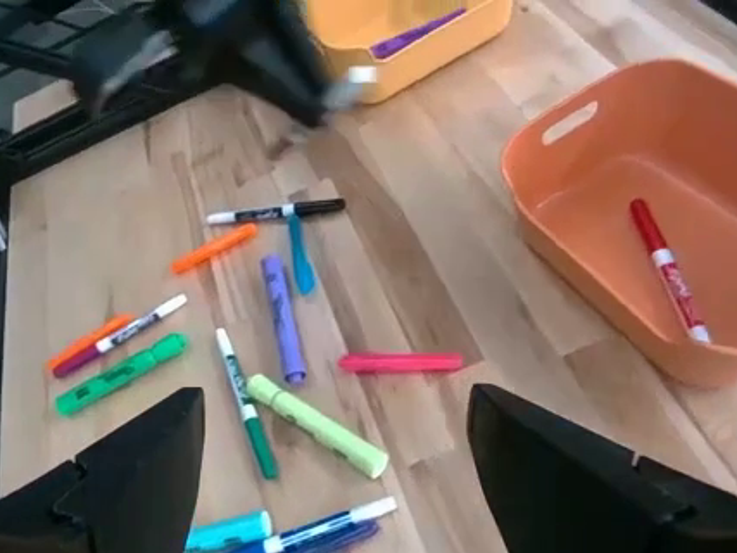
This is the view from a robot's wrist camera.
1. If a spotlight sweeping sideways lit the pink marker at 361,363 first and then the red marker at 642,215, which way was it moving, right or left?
right
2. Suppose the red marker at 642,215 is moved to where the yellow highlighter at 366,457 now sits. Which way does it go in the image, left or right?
left
